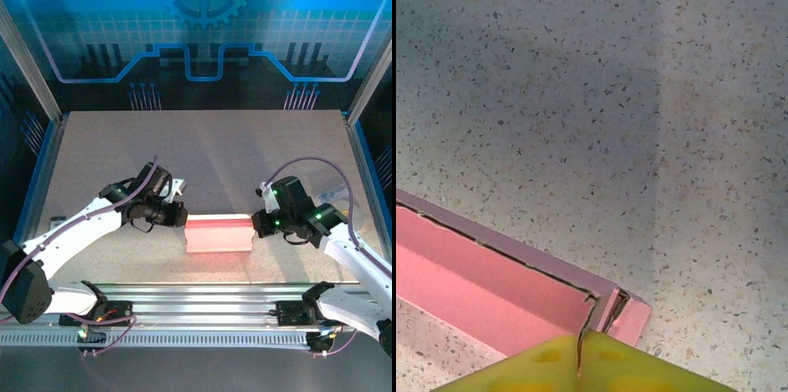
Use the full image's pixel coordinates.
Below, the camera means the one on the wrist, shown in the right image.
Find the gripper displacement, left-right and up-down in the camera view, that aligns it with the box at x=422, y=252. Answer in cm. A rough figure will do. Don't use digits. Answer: Left: four centimetres, then up: one centimetre.
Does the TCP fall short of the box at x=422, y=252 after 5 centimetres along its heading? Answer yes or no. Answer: No.
